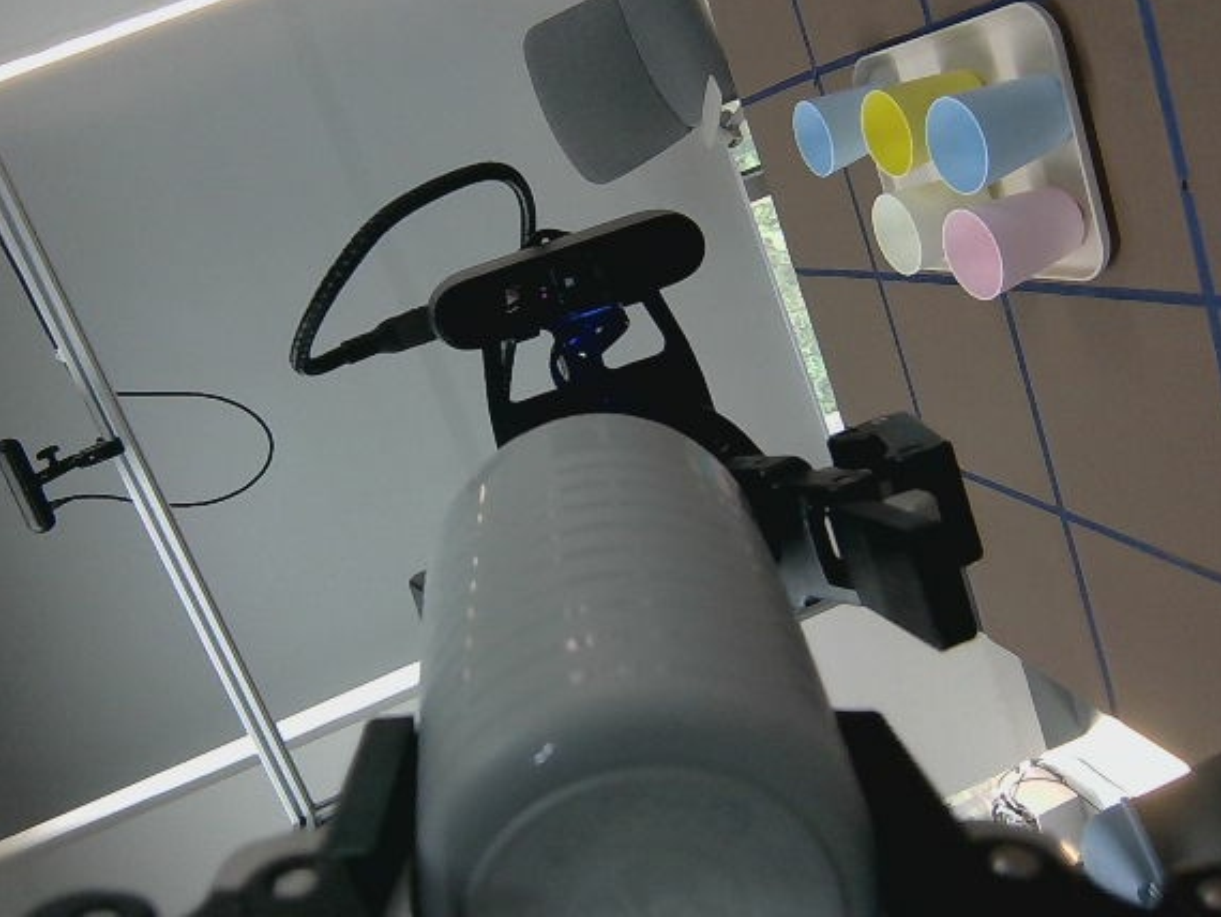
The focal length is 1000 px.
> In a right-to-left scan of the image, is the IKEA cup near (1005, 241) met after or before the midpoint?
before
> A card covers exactly one half of the image, right or left. Which half must it be if the IKEA cup is hidden?
right
